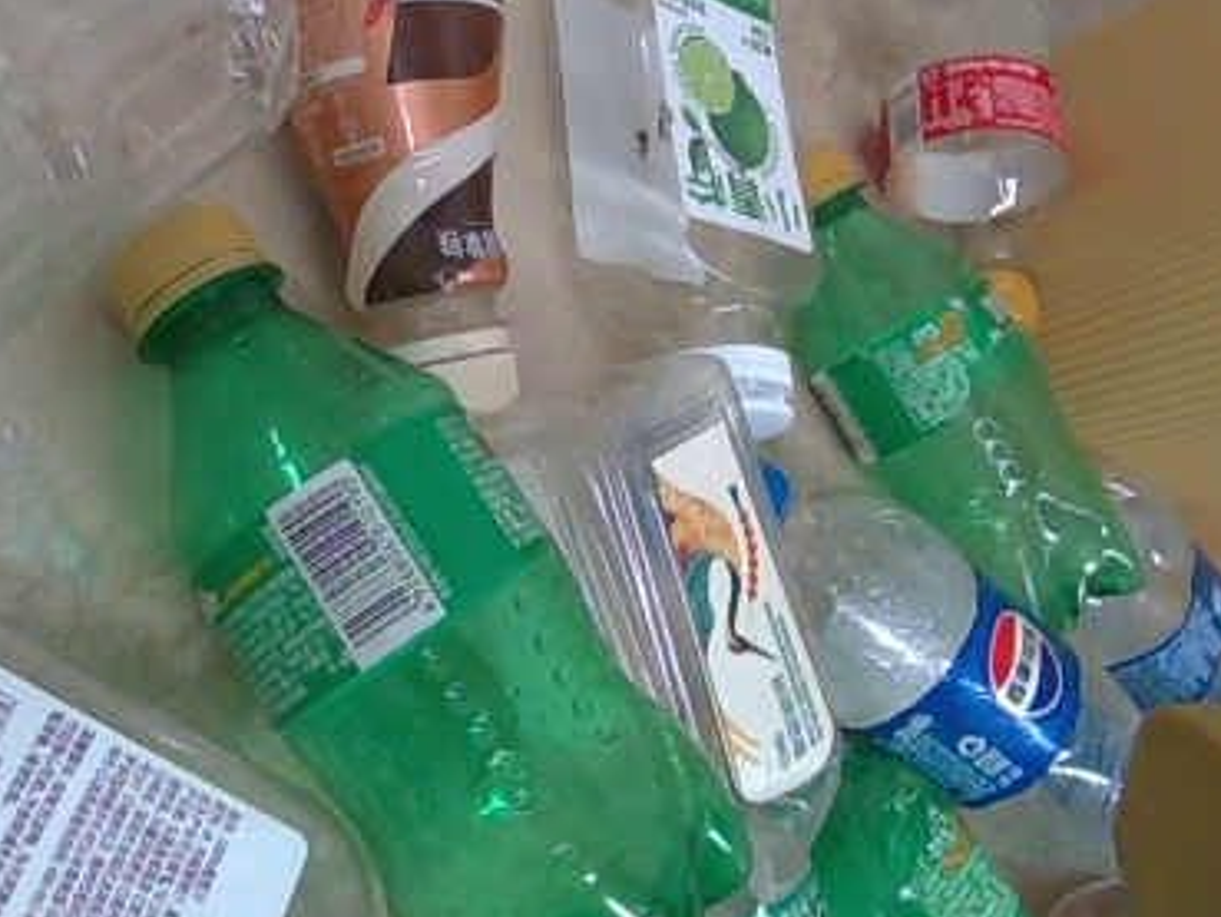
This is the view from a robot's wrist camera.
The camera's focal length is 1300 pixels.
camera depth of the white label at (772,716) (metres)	0.26
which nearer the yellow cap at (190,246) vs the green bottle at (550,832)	green bottle
